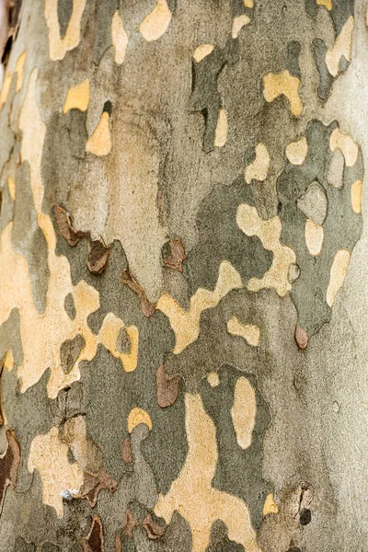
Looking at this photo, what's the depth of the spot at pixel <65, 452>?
About 99.5 centimetres
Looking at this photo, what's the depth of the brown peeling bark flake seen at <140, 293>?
About 100.5 centimetres
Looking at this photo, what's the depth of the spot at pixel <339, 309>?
About 101.3 centimetres
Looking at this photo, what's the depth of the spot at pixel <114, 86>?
About 107.5 centimetres
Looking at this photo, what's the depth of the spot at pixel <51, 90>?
About 112.3 centimetres
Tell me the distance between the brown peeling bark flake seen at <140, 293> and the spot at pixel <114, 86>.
About 23.4 centimetres
